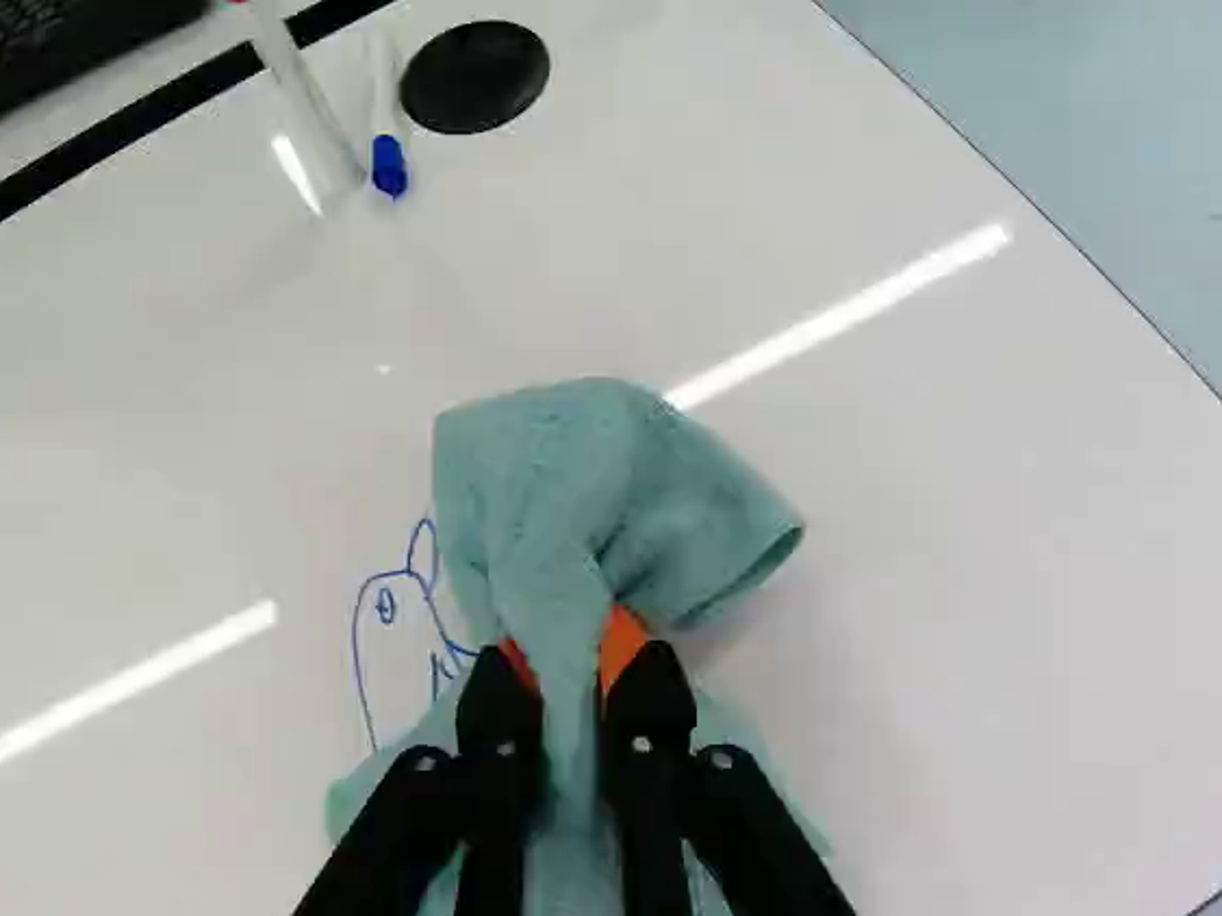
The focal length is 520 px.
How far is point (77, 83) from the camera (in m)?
0.34
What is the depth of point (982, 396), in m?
0.22
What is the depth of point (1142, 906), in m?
0.17
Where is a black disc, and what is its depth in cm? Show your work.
Pixel: (474, 79)
Edges: (402, 78), (545, 78)
Apparent size = 545 − 402 = 143 px
Physical size ≈ 8.7 cm
Depth = focal length × physical size / apparent size = 520 × 8.7 / 143 = 31.6 cm
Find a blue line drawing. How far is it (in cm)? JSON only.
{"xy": [415, 578], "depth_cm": 23.3}
